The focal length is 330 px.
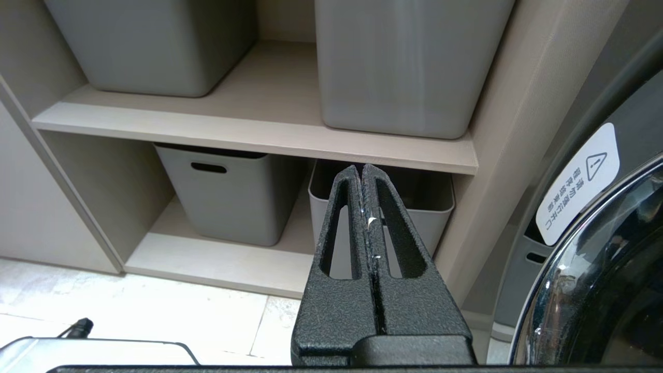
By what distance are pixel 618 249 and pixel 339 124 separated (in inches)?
15.77

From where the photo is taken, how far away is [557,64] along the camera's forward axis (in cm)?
33.0

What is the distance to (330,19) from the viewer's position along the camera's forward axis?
1.391ft

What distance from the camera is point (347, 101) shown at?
0.505 m

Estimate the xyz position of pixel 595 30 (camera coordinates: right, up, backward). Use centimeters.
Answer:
(24.2, 14.5, -30.4)

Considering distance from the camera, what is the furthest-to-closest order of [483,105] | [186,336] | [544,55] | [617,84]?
[186,336] > [483,105] > [544,55] > [617,84]

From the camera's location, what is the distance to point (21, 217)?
69.8 centimetres

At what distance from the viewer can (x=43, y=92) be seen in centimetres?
55.4

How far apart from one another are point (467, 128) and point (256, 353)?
2.005ft

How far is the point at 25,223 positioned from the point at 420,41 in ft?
2.861

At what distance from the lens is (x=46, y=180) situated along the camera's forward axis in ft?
1.992

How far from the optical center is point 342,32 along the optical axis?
0.432 metres

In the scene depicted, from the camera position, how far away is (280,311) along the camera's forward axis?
2.522ft

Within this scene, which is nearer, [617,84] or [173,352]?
[617,84]

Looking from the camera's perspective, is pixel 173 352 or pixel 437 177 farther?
pixel 437 177

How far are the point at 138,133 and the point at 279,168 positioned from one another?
298 millimetres

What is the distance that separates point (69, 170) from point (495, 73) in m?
0.746

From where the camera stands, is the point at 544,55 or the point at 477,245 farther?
the point at 477,245

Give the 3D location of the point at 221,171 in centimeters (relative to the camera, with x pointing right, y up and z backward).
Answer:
(-24.0, 3.6, -71.9)

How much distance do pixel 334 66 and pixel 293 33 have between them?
0.418 metres

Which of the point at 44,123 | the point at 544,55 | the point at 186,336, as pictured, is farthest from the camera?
the point at 186,336

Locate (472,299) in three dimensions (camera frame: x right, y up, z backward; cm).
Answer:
(26.5, -21.3, -63.1)

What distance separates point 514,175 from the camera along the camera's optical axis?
0.431 meters
